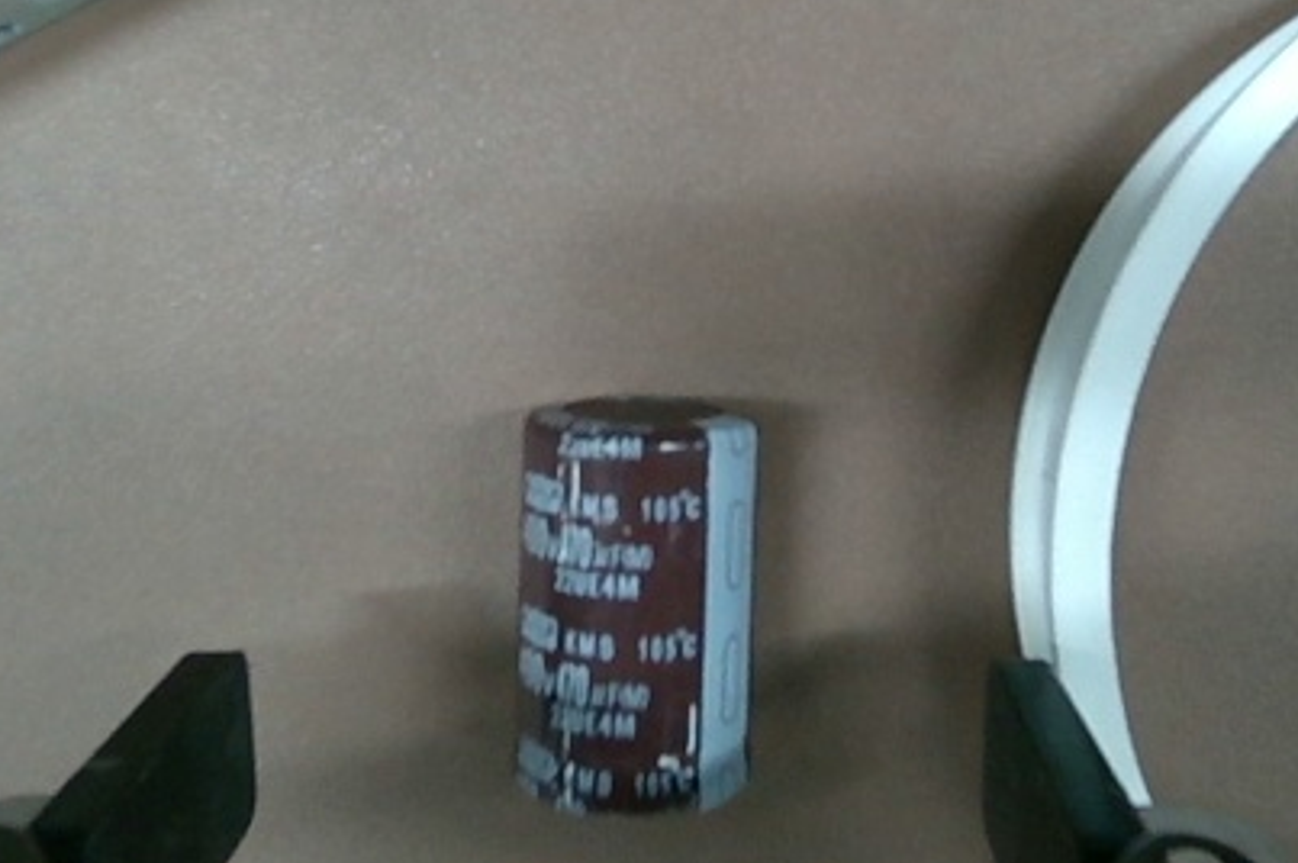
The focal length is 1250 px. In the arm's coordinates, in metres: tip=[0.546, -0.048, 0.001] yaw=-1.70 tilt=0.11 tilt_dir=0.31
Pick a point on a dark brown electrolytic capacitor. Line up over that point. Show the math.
Dark brown electrolytic capacitor: at (632, 606)
Spot straight below the gripper: (618, 727)
Offset right in the image: about 0.004 m
Offset up in the image: about 0.021 m
Image right, in the arm's axes = (cos(yaw), sin(yaw)) = (cos(-1.70), sin(-1.70)) = (-0.129, -0.992)
Image up, in the arm's axes = (-sin(yaw), cos(yaw)) = (0.992, -0.129)
Move = offset right * image right + offset up * image up = 0.004 * (-0.129, -0.992) + 0.021 * (0.992, -0.129) = (0.020, -0.007) m
Target = tip + move = (0.546, -0.048) + (0.020, -0.007) = (0.566, -0.055) m
Distance to move = sqrt(0.020^2 + (-0.007)^2) = 0.021 m
Lined up before the move (within 0.02 m)? 0.021 >= 0.02, so no
